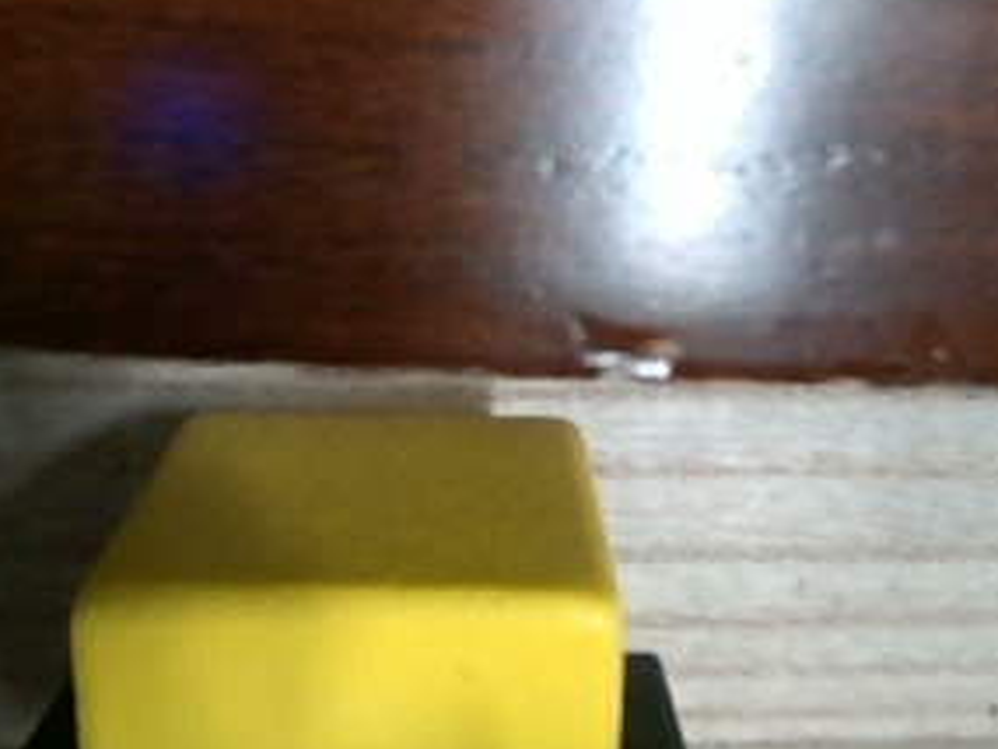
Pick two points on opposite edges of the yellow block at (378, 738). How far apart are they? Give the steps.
Real size: about 4.8 cm
Endpoints: (82, 738), (618, 738)
Size in pixels = 618 - 82 = 536 px
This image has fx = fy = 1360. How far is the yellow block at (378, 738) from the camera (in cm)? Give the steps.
Distance from the camera = focal length * real size / size in pixels = 1360 * 4.8 / 536 = 12.2 cm
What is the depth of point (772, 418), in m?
0.19
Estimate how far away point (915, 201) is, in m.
0.10
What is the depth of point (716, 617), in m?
0.20
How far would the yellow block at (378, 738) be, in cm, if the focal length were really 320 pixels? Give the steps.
Distance from the camera = focal length * real size / size in pixels = 320 * 4.8 / 536 = 2.9 cm
